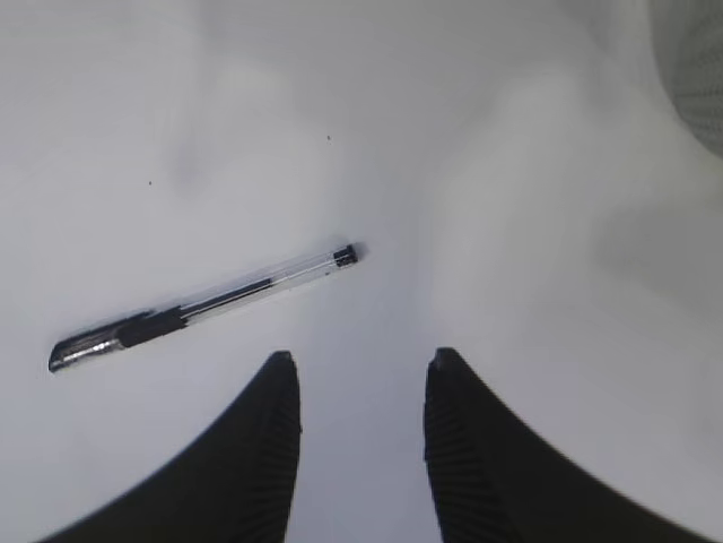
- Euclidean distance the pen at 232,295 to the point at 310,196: 56 millimeters.
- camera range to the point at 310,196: 239 millimeters.
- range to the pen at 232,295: 246 millimeters.
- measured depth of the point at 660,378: 242 millimeters.
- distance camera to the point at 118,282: 253 millimeters.
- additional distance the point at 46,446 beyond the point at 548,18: 53 millimeters.
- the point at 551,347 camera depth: 243 millimeters.
